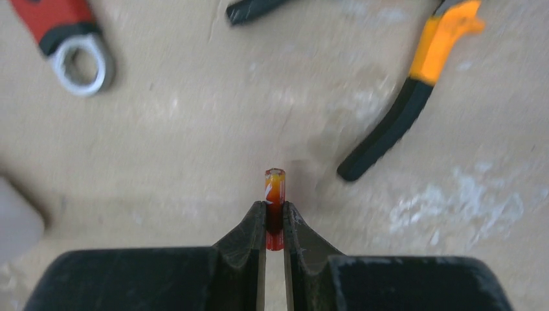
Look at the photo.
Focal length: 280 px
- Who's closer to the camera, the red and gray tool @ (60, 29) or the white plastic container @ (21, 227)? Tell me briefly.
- the red and gray tool
